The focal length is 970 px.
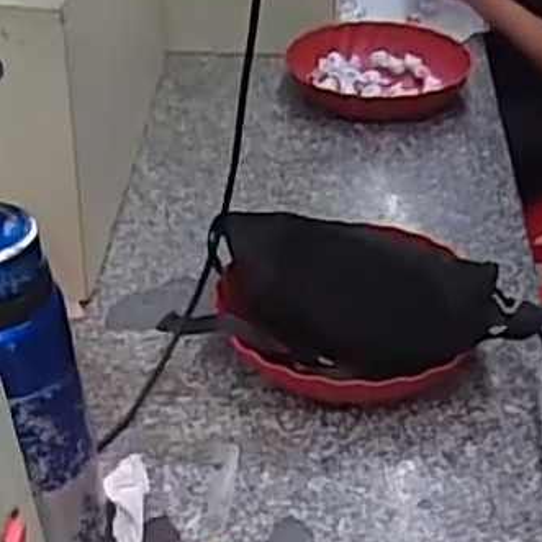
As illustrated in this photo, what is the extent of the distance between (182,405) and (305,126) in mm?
521

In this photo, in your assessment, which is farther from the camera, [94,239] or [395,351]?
[94,239]

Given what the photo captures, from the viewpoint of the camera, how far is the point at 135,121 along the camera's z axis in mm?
1599

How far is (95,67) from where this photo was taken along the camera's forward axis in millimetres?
1441

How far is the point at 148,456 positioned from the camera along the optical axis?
2.602 feet

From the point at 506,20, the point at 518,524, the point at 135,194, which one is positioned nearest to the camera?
the point at 518,524

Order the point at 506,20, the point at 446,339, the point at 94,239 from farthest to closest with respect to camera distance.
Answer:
the point at 94,239
the point at 506,20
the point at 446,339

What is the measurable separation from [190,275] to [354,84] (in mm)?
460

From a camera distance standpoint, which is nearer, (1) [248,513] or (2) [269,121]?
(1) [248,513]

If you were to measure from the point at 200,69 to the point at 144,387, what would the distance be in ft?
2.060

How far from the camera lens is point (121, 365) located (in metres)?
0.890

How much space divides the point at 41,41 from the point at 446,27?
802 millimetres

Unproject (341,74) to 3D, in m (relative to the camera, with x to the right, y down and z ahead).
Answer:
(0.096, -0.263, 1.341)

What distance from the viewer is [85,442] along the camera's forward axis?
65.1 centimetres

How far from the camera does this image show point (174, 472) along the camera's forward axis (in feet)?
2.552

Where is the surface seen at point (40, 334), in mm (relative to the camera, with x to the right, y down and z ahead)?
(-136, 38, 582)

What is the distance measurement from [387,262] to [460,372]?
0.121 meters

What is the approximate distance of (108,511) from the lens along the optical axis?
713 millimetres

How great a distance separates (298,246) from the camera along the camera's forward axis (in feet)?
2.929

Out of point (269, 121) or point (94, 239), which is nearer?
point (269, 121)

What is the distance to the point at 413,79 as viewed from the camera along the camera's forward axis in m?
1.357

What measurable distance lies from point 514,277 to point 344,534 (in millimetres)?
388

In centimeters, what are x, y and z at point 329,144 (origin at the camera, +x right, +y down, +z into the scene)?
(7.3, -15.4, 121.5)
